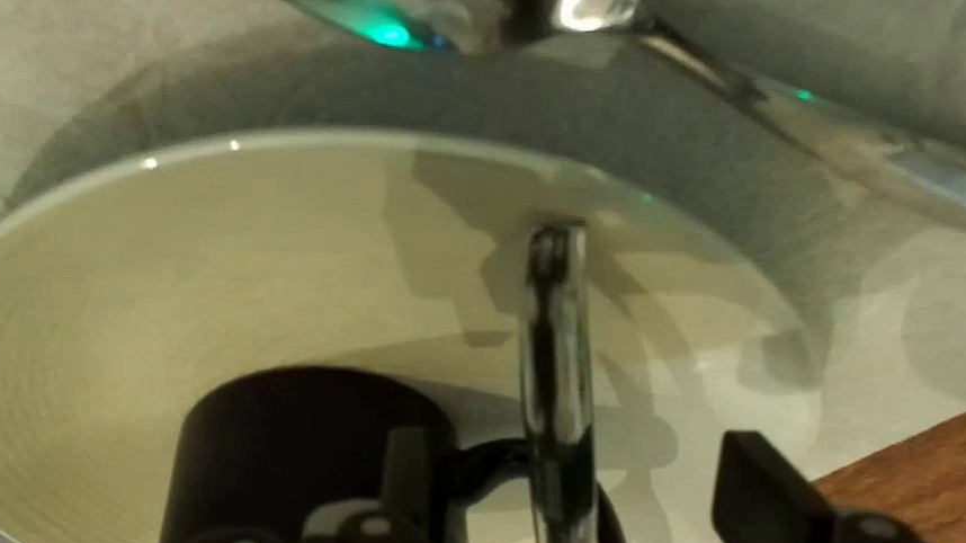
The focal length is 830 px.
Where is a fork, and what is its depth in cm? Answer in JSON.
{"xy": [558, 397], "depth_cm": 16.2}
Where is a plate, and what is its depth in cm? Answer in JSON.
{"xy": [43, 353], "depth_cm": 19.0}
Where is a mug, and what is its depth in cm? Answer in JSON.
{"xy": [292, 466], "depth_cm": 19.6}
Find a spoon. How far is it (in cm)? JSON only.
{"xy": [803, 117], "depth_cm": 14.9}
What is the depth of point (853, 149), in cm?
15.5
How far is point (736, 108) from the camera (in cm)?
14.9
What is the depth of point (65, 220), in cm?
14.5
